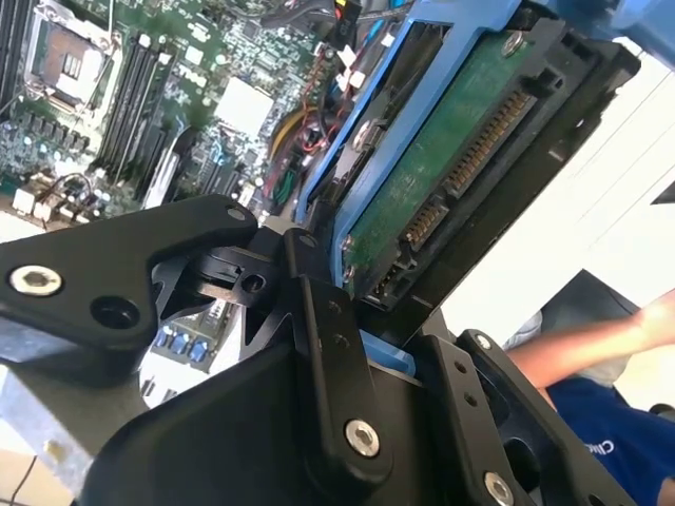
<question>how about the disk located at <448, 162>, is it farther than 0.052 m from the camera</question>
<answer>Yes.</answer>
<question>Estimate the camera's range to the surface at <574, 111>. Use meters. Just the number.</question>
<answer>0.080</answer>
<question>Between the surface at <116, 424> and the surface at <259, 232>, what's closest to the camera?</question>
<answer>surface at <116, 424></answer>
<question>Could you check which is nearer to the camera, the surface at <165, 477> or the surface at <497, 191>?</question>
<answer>surface at <165, 477></answer>
